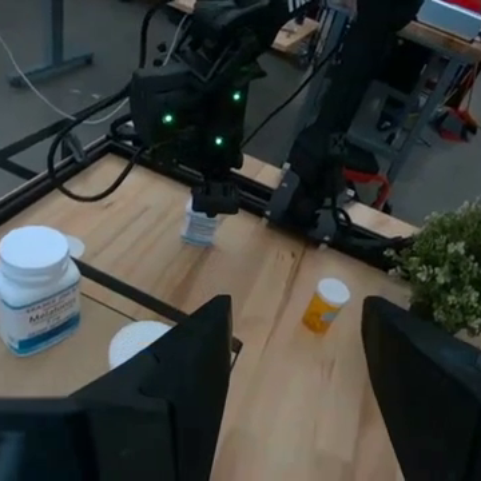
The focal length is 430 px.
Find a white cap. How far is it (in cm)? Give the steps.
Pixel: (333, 291)
Edge pixels: (321, 279), (345, 303)
Size in the image = sqrt((345 - 321)^2 + (303 - 279)^2) = 34 px
True size ≈ 4.3 cm
Distance from the camera = focal length * true size / size in the image = 430 * 4.3 / 34 = 54.4 cm
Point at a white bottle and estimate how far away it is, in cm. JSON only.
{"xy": [36, 273], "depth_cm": 25.7}
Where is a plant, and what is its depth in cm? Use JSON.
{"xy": [469, 266], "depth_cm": 50.7}
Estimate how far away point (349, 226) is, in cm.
76.8
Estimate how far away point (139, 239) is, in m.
0.630
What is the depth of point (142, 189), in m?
0.722
